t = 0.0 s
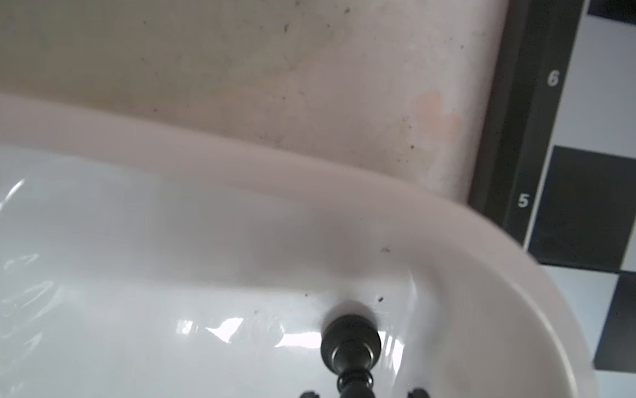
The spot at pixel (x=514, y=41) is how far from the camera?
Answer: 9.7 cm
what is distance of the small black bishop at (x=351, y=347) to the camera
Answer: 11.6 cm
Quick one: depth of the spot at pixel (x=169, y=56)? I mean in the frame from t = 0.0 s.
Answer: 11.2 cm
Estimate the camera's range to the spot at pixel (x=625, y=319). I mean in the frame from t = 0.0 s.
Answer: 10.9 cm
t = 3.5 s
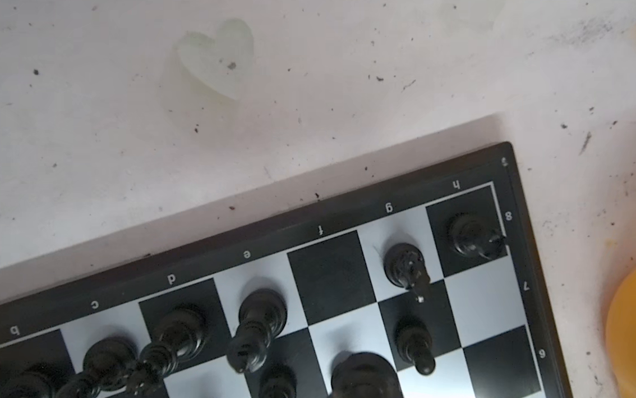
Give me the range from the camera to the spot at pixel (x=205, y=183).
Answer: 18.1 cm
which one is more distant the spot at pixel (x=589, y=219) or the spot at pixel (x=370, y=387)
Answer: the spot at pixel (x=589, y=219)
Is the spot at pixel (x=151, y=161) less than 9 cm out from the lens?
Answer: no
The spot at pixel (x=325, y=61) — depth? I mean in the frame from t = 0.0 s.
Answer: 11.0 cm
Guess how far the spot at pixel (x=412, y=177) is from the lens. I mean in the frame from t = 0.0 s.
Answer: 11.7 cm
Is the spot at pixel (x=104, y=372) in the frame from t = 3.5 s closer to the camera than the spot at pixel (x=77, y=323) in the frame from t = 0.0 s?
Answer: no
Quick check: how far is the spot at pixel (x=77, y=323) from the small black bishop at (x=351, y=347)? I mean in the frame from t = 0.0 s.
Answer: 8.5 cm
